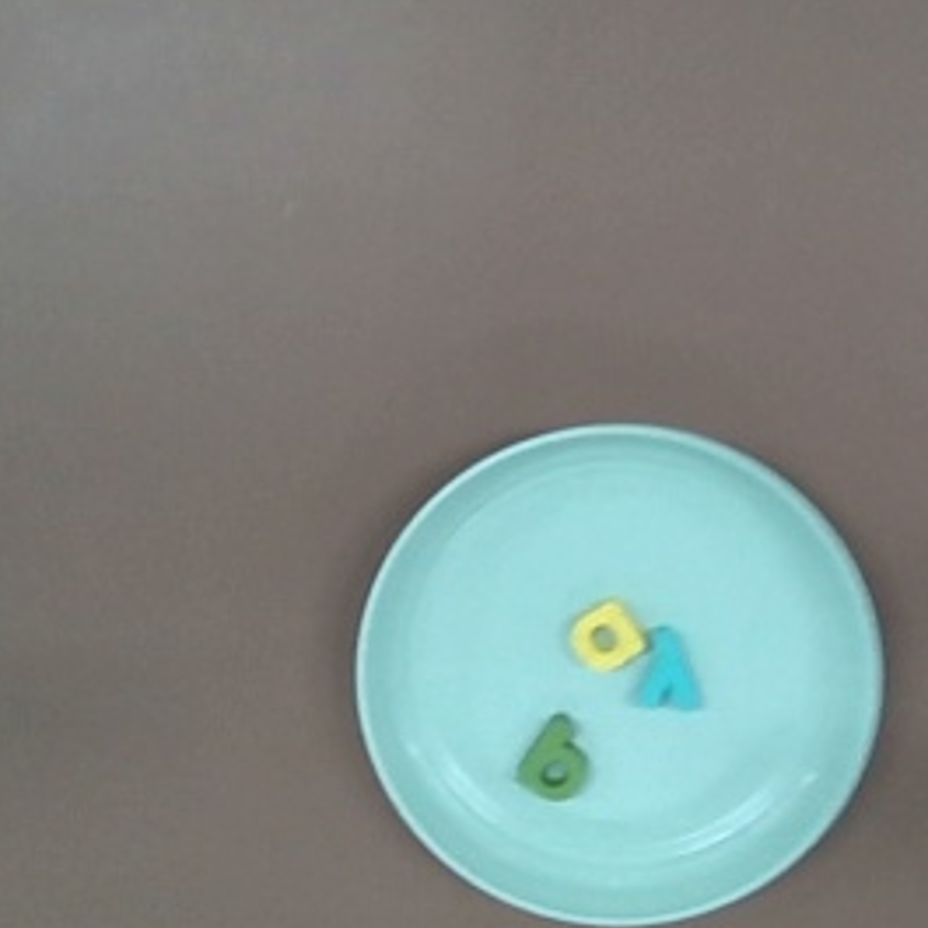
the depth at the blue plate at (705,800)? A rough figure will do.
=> 54 cm.
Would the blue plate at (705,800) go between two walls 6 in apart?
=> No.
